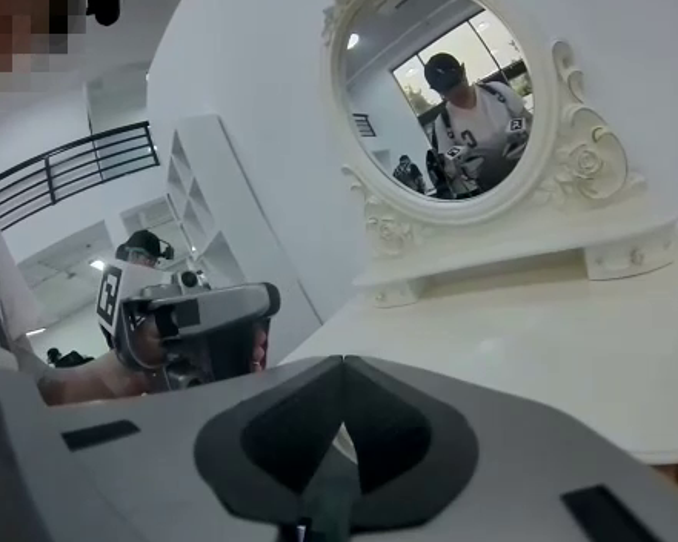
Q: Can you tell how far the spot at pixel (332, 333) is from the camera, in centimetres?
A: 66.8 centimetres.
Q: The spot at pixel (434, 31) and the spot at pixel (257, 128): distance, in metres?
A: 0.821 metres.
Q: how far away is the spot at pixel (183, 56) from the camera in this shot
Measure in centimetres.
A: 103.5 centimetres.
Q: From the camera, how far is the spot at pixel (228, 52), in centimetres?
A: 77.7 centimetres.
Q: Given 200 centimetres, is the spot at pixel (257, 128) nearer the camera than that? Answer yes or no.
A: Yes.
